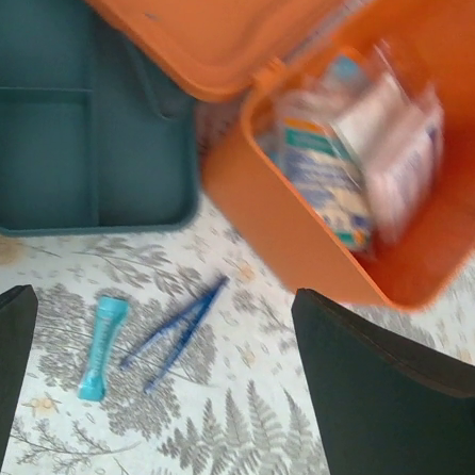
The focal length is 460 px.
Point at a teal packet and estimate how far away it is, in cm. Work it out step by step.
Position in the image: (112, 309)
Endpoints: (88, 399), (115, 298)
Size in the image = √((115 − 88)² + (399 − 298)²) = 105 px
Real size ≈ 7.5 cm
Depth = focal length × real size / size in the image = 460 × 7.5 / 105 = 32.9 cm
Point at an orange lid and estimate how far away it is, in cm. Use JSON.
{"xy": [212, 27], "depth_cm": 28.8}
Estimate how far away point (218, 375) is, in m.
0.36
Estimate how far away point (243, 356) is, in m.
0.36
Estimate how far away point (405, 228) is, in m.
0.35
